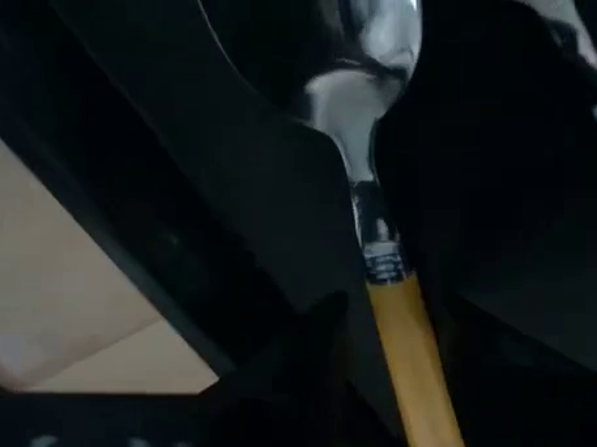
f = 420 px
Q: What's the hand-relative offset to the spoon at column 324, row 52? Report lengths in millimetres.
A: The spoon at column 324, row 52 is 18 mm left, 62 mm up and 4 mm forward.
